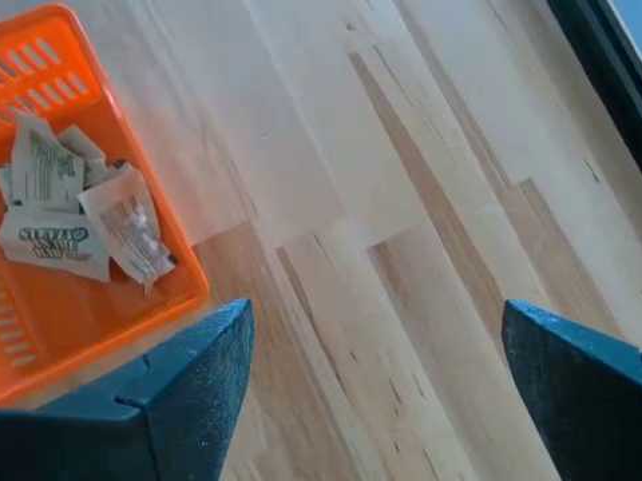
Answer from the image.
If the robot moves its gripper to the left, does the gripper head toward the small square orange plastic bin at (12, 322)? Reply YES or NO. -> YES.
The small square orange plastic bin at (12, 322) doesn't move. Which direction in the frame, up or down, does the packet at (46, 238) have to travel to reach it? -> down
Would the packet be to the left of the fingers in this picture? Reply YES or NO. -> YES.
